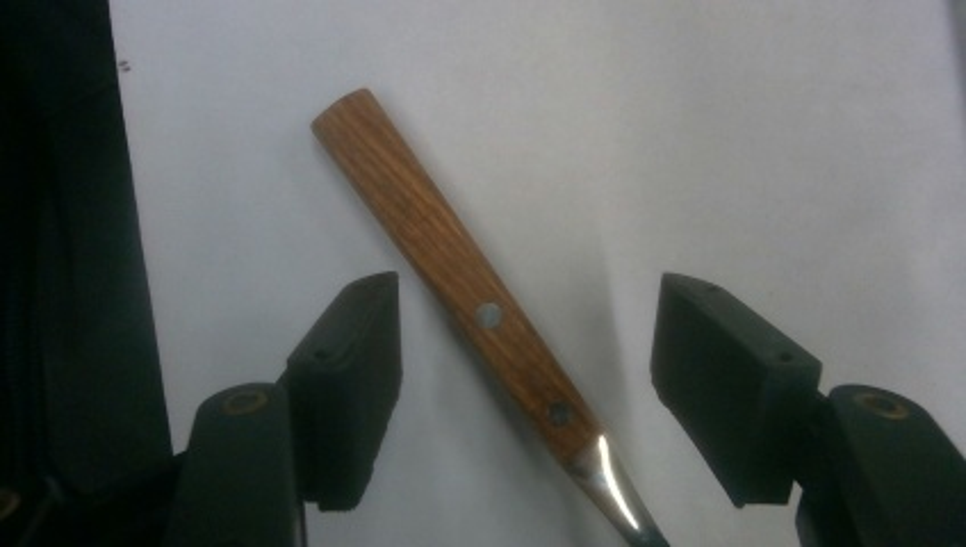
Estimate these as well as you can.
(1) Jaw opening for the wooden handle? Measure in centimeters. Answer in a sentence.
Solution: For the wooden handle, the width is 1.4 centimetres.
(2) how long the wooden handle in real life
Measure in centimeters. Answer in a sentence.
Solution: End to end, the wooden handle spans about 10.2 centimetres.
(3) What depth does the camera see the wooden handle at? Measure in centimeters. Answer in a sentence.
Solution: In this image, the depth of the wooden handle is roughly 11.8 centimetres.
